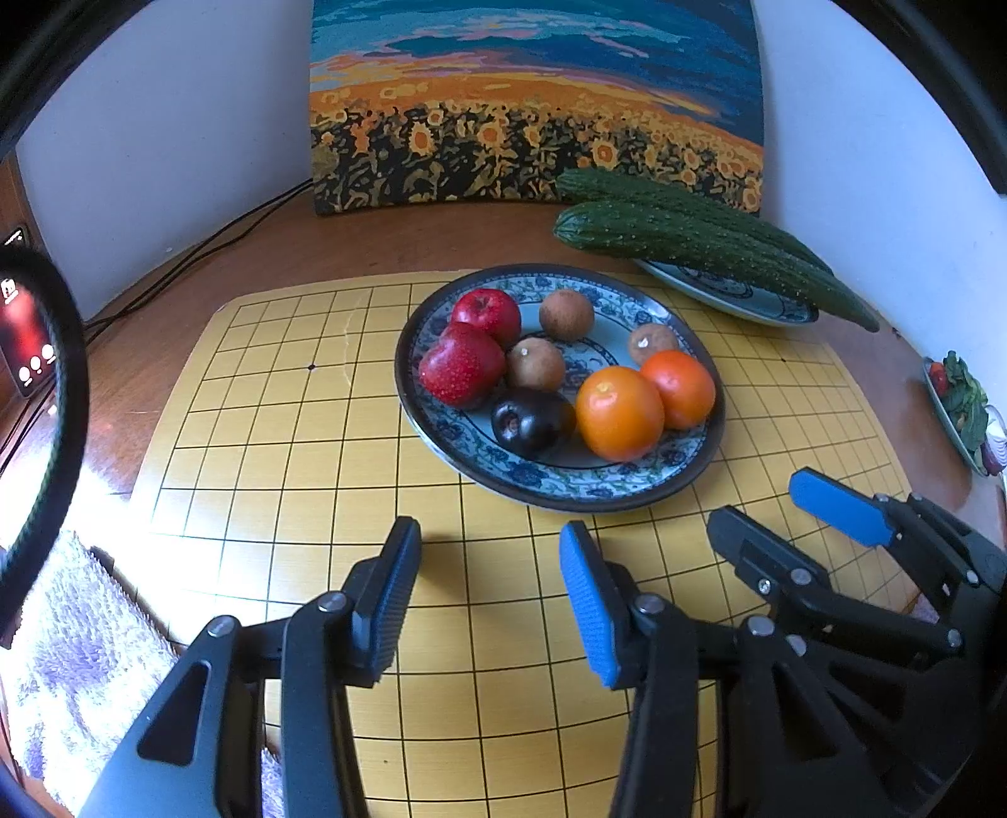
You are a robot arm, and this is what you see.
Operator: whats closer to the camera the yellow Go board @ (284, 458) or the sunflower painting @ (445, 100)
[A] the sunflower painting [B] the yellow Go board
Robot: [B]
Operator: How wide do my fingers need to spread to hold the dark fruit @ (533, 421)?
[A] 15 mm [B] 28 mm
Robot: [B]
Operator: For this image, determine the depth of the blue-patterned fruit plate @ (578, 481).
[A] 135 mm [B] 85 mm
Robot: [A]
